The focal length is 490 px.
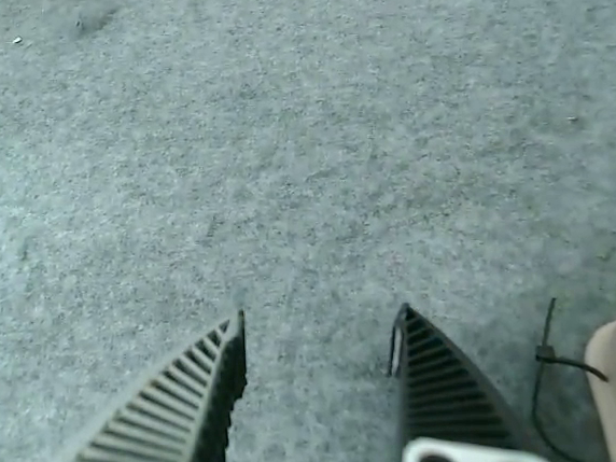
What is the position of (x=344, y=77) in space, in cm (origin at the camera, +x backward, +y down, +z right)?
(-28.8, -9.0, 2.1)

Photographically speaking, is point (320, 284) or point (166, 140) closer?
point (320, 284)

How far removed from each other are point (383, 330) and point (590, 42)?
0.198m

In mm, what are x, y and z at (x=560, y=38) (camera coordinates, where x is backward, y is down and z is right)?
(-272, -105, 138)

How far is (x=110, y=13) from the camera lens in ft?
1.256

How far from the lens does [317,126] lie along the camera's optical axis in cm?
27.1

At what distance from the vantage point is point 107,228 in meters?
0.260

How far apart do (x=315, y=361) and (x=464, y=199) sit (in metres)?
0.101

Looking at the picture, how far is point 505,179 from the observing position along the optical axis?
9.01 inches

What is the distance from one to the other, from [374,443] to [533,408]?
0.058 metres

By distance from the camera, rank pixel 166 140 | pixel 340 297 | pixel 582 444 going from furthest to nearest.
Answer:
1. pixel 166 140
2. pixel 340 297
3. pixel 582 444

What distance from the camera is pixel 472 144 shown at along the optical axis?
9.58 inches

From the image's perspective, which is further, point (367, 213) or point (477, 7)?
point (477, 7)

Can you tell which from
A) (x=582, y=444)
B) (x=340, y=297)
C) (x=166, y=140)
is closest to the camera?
(x=582, y=444)

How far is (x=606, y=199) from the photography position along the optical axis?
21.4cm

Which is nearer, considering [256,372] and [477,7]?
[256,372]

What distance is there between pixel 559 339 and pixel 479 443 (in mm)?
125

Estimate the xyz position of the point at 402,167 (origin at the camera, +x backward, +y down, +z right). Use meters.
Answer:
(-0.244, -0.032, 0.047)

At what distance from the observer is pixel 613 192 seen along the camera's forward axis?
8.48 inches

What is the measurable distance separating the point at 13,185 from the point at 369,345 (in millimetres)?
238

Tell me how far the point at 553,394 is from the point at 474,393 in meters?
0.105

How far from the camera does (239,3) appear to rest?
1.159 feet

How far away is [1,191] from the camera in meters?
0.293
